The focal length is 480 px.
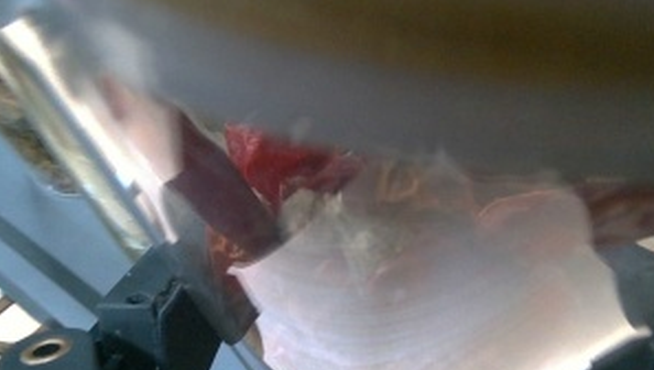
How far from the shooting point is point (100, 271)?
0.217 metres

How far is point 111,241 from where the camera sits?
22.8 cm

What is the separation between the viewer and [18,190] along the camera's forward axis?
9.63 inches

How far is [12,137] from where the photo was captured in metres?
0.213

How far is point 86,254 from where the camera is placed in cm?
22.3

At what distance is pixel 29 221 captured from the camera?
0.234 meters

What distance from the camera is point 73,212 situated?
0.778 ft
